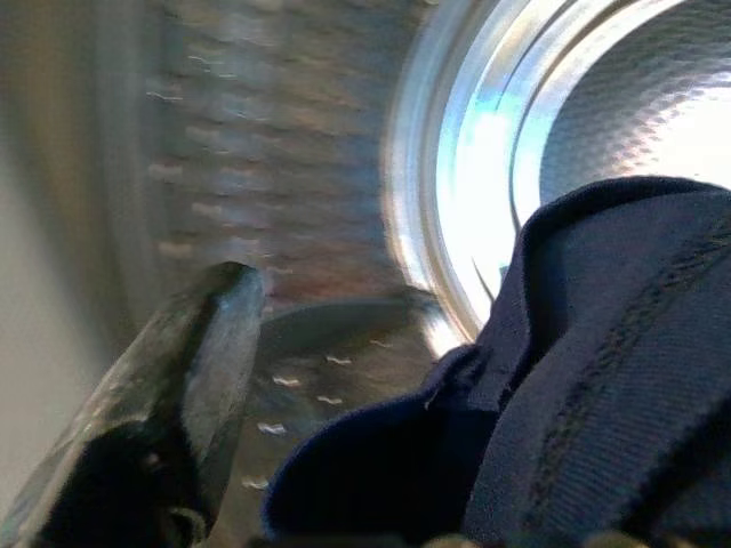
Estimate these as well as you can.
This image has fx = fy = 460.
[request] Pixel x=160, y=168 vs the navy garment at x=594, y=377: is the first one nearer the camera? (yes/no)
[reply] no
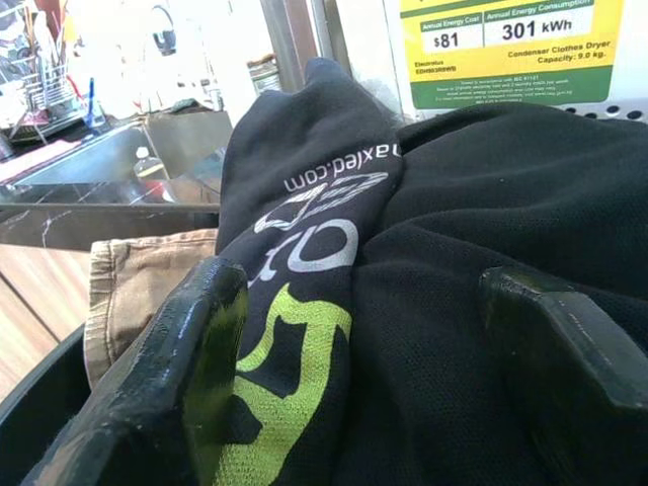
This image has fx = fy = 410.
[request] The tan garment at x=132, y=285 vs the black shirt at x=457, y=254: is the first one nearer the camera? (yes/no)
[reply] no
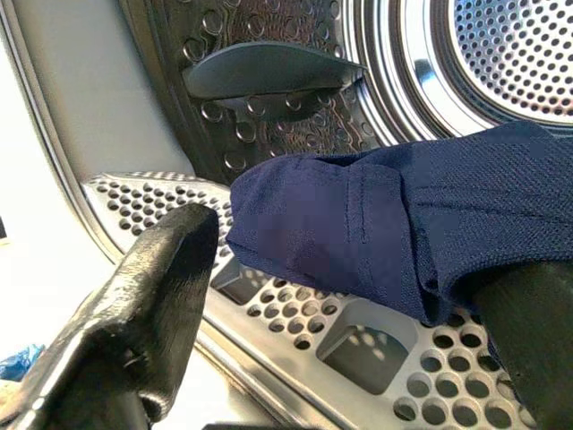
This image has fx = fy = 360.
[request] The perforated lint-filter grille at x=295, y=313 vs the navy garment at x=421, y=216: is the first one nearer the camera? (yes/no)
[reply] no
